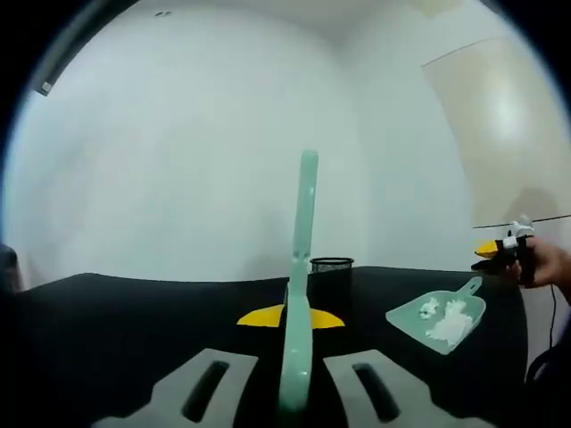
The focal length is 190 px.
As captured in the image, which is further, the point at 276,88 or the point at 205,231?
the point at 276,88

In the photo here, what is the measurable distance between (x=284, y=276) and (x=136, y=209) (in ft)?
1.897

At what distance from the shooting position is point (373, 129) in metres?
0.830

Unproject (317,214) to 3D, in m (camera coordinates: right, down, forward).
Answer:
(0.104, -0.023, 0.759)

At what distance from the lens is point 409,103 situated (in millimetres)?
612

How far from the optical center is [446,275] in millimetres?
440

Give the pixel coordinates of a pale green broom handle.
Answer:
(302, 250)

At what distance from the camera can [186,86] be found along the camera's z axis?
1.718 feet

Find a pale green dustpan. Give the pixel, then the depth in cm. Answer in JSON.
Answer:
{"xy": [437, 318], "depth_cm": 19.5}

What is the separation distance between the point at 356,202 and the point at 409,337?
0.744 meters

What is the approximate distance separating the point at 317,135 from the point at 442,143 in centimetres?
55.1

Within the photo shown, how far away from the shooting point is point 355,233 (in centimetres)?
85.2

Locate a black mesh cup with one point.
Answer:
(332, 266)

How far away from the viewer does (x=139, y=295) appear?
31.0 centimetres

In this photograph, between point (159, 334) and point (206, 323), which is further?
point (206, 323)

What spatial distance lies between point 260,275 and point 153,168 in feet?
1.735

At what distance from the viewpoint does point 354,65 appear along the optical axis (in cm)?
88.5

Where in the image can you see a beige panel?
[504,116]

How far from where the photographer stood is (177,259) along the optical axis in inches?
20.38

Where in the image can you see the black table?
(134, 330)

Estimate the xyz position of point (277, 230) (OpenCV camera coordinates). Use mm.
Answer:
(-49, 37, 678)

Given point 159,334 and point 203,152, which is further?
point 203,152
